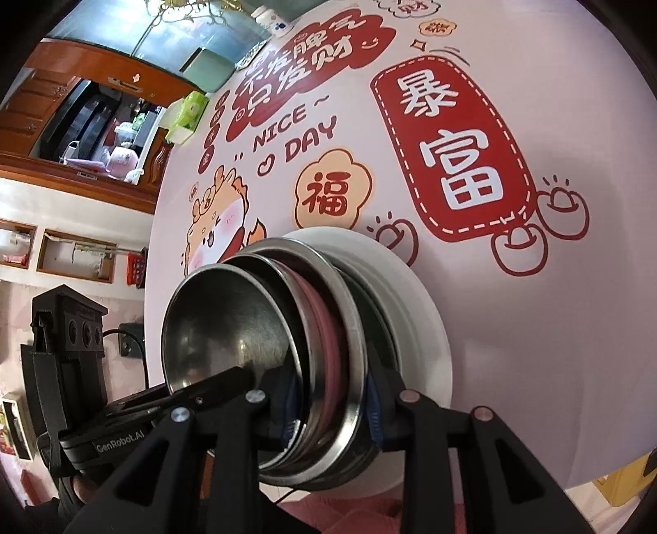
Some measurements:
> I need to know which of the surface at 453,180 and the surface at 174,222 is farther from the camera.
the surface at 174,222
> I need to know which of the surface at 166,348 and the surface at 154,252 is farther from the camera.
the surface at 154,252
> I need to know which of the surface at 179,144 and the surface at 433,385 is farther from the camera.
the surface at 179,144
> Depth estimate for the surface at 318,229, please. A rough figure will do.
188 mm
> Estimate the distance that separates the surface at 154,252 and the surface at 166,348. A rough figure will do.
486 mm
